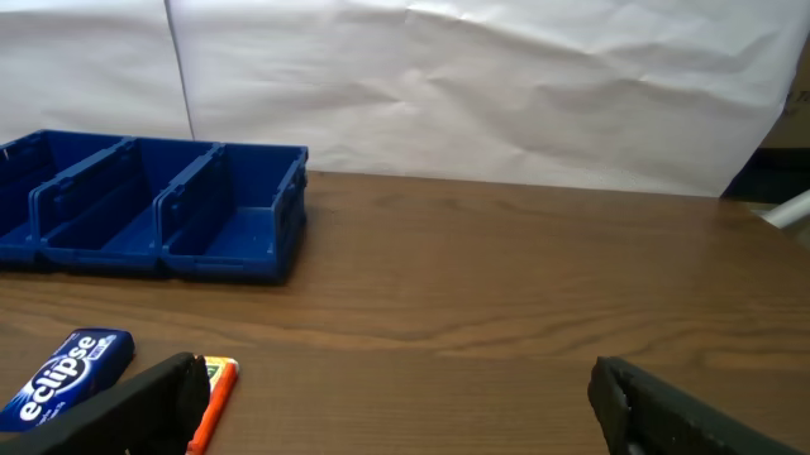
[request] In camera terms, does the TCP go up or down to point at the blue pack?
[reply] Down
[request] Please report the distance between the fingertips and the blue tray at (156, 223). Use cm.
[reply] 31.7 cm
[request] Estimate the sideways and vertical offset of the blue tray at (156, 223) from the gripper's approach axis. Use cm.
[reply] Left: 20.8 cm, down: 8.1 cm
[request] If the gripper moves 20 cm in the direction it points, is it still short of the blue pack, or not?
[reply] No
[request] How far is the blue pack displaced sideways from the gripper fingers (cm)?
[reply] Left: 20.3 cm
